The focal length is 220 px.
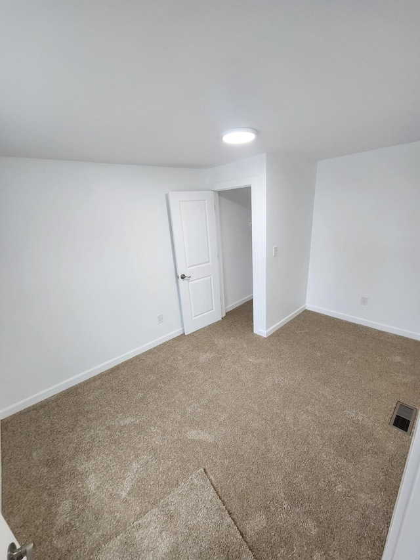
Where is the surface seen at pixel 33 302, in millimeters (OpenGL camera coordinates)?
(-1649, -214, -2066)

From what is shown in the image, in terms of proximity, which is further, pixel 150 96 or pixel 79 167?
pixel 79 167

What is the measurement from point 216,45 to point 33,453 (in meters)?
2.73

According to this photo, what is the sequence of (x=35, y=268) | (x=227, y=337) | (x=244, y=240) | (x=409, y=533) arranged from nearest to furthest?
(x=409, y=533) < (x=35, y=268) < (x=227, y=337) < (x=244, y=240)

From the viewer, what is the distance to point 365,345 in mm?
2713

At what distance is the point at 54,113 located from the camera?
1161 millimetres

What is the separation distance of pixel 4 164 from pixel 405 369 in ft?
13.7

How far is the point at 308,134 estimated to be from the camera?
1.81 meters

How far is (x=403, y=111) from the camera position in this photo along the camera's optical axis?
146cm

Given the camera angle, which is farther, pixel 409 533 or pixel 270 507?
pixel 270 507

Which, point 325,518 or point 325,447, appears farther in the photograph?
point 325,447

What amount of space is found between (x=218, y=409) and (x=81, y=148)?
97.0 inches

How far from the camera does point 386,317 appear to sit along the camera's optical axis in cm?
294

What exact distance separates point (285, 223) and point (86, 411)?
2.98 m

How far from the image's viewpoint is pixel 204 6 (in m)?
0.61

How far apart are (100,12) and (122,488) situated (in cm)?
228

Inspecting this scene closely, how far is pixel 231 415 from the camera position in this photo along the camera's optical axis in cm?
193

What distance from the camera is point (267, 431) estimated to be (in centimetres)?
176

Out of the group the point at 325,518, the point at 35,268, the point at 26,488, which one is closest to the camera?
the point at 325,518

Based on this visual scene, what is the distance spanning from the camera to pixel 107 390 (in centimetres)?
231

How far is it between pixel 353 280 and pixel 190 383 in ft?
8.52

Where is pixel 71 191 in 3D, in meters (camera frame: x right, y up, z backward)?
(-1.32, 0.85, -2.12)

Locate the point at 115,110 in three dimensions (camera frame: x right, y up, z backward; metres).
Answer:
(-0.50, 0.89, -1.17)
